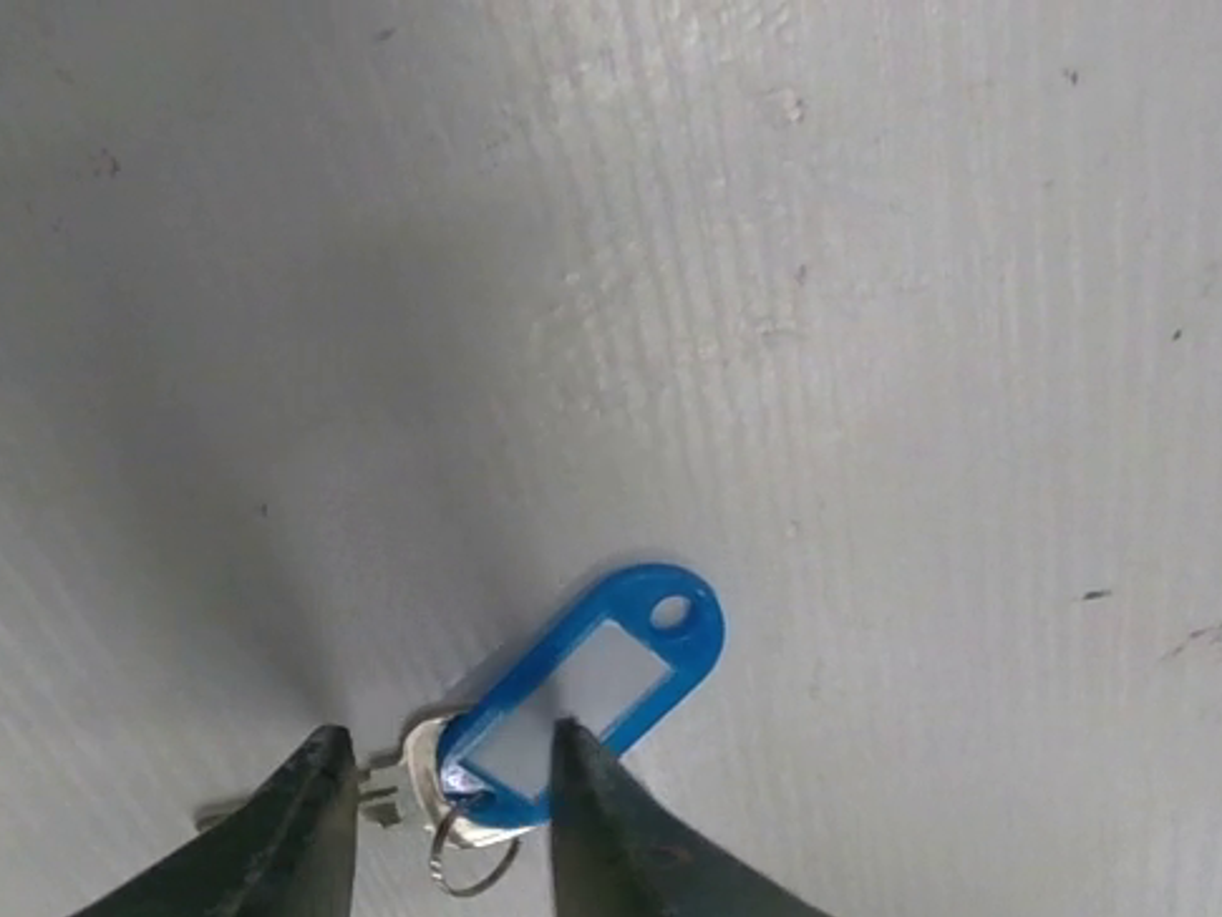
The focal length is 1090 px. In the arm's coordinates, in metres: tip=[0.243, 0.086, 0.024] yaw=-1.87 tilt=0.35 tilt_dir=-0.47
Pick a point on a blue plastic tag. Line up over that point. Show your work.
Blue plastic tag: pixel (626, 653)
Spot straight below the gripper: (447, 705)
Error right in the picture ≈ 0.025 m
Error up in the picture ≈ 0.008 m
Picture right, in the arm's axes = (cos(yaw), sin(yaw)) = (cos(-1.87), sin(-1.87)) = (-0.295, -0.956)
Picture up, in the arm's axes = (-sin(yaw), cos(yaw)) = (0.956, -0.295)
Move = error right × picture right + error up × picture up = 0.025 × (-0.295, -0.956) + 0.008 × (0.956, -0.295) = (0.000, -0.026) m
New position = tip + move = (0.243, 0.086) + (0.000, -0.026) = (0.243, 0.060) m
Length of the move = √(0.000² + (-0.026)²) = 0.026 m
Already lined up (within 0.02 m)? 0.026 ≥ 0.02, so no
